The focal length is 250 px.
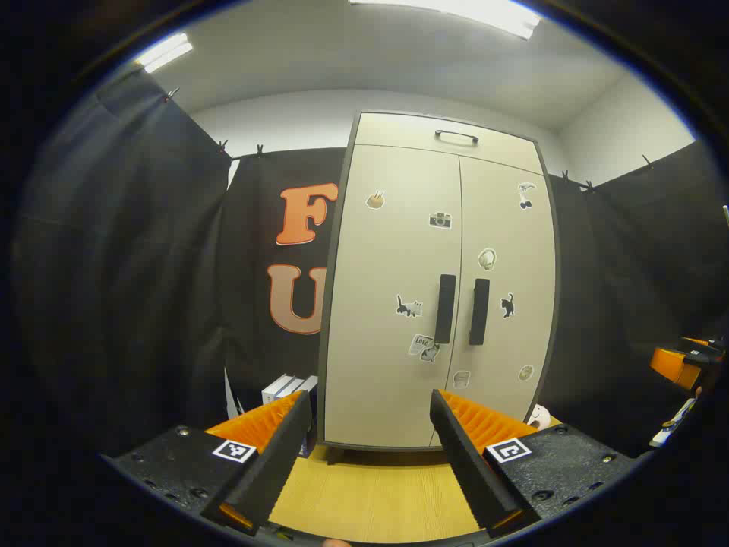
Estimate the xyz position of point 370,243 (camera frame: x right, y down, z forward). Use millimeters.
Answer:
(13, -68, 480)

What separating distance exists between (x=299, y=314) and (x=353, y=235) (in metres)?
0.620

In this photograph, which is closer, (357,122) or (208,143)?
(357,122)

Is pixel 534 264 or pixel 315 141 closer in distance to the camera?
pixel 534 264

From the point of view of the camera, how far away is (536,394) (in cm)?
42.2

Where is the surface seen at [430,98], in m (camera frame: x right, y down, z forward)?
(0.422, -1.328, 1.173)

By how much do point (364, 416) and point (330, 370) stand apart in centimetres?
15.3

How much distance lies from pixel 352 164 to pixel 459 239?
303 millimetres

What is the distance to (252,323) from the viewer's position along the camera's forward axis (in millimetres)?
988

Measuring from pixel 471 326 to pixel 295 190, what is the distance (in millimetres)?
973

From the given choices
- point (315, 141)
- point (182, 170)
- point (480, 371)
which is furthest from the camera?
point (315, 141)

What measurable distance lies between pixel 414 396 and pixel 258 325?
2.582ft

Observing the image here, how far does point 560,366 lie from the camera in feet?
2.589

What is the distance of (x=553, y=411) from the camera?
730 mm

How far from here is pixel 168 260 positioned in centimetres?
67.5

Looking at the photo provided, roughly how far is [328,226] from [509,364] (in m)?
0.862

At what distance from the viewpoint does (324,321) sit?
46.8 centimetres

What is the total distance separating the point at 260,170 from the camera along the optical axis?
3.448 ft

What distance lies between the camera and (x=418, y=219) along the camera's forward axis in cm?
48.2

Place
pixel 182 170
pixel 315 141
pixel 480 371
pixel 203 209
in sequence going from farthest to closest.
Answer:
pixel 315 141 → pixel 203 209 → pixel 182 170 → pixel 480 371

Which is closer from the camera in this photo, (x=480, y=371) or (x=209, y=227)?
(x=480, y=371)

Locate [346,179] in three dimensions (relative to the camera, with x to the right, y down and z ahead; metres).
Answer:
(-0.040, -0.234, 0.497)

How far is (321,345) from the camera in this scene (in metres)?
0.465
